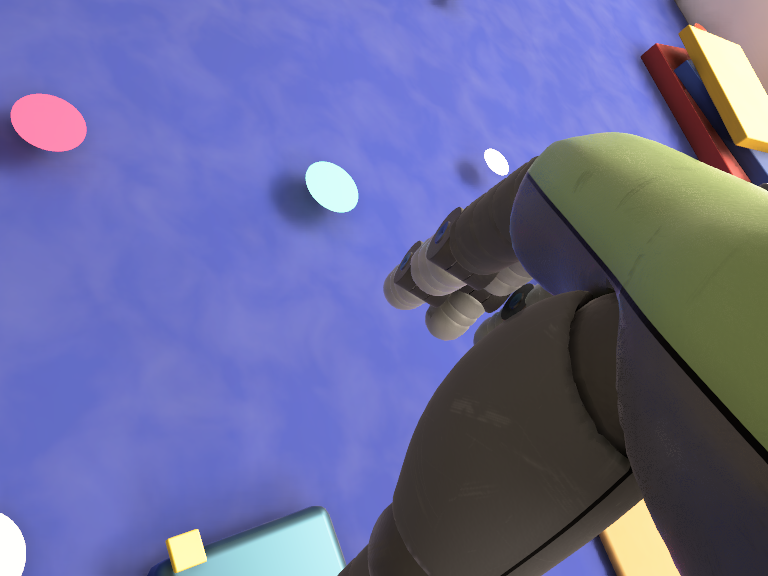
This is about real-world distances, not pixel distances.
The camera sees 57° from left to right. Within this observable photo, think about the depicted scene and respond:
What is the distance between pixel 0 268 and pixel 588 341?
1.227 feet

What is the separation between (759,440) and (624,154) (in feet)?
0.207

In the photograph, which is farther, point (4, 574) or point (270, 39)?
point (270, 39)

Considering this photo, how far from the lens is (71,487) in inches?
13.89

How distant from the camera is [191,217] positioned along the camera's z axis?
0.462 metres

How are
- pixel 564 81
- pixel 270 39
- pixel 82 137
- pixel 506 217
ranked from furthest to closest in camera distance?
pixel 564 81 → pixel 270 39 → pixel 82 137 → pixel 506 217

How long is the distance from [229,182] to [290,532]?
240 mm

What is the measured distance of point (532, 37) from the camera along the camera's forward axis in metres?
0.826

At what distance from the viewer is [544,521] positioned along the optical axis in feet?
0.300

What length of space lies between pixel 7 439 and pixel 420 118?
43.0 cm

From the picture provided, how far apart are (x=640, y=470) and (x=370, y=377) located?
0.409 metres

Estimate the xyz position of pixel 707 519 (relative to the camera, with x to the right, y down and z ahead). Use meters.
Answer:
(0.030, 0.021, 0.066)

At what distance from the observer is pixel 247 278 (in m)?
0.464

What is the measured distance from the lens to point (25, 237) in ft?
1.301

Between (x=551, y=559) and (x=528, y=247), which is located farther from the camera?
(x=528, y=247)

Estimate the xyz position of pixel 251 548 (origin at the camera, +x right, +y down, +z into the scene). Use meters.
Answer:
(-0.067, 0.131, 0.359)

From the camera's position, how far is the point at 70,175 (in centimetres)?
42.8

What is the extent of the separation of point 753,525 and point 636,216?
0.044 metres

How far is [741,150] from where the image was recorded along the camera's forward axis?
0.908m

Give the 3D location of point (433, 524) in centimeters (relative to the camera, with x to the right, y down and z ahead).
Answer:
(0.7, 3.3, 10.0)

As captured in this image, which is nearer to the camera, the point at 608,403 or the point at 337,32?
the point at 608,403

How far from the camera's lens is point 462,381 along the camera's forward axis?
0.320 ft

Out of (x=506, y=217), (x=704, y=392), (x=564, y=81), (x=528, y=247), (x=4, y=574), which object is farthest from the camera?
(x=564, y=81)
